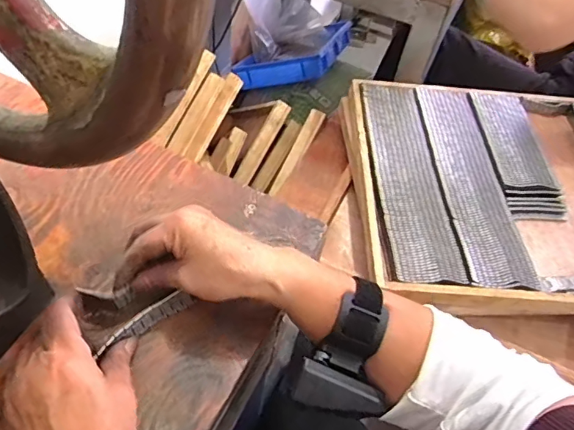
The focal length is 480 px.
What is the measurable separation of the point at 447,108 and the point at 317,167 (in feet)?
0.749

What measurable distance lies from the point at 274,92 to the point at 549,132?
710 mm

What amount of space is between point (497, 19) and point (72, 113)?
2.573ft

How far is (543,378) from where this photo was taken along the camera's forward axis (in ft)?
1.127

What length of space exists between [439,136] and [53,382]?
64.2cm

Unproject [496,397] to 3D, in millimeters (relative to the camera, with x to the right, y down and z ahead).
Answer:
(137, 120, 327)

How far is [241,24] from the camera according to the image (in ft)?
4.091

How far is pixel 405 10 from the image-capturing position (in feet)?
2.616

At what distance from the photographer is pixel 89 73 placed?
0.741 ft

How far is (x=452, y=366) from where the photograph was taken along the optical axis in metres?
0.338

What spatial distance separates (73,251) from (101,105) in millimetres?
208

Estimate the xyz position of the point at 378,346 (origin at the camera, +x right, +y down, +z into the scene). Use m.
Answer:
(0.063, 0.091, 0.339)

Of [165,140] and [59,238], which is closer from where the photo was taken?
[59,238]

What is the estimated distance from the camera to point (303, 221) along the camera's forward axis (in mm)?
448

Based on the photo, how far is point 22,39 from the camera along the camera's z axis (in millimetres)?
228

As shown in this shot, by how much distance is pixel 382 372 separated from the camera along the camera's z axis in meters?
0.351

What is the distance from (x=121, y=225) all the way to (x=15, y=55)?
0.207 meters

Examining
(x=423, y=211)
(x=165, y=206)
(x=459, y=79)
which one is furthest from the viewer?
(x=459, y=79)

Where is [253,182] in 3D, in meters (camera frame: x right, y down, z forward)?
(-0.061, -0.059, 0.873)

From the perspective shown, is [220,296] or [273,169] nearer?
[220,296]

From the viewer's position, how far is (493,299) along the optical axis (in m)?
0.588

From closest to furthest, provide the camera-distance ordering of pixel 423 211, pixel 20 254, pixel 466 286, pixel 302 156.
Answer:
pixel 20 254, pixel 466 286, pixel 423 211, pixel 302 156

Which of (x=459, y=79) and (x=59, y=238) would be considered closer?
(x=59, y=238)
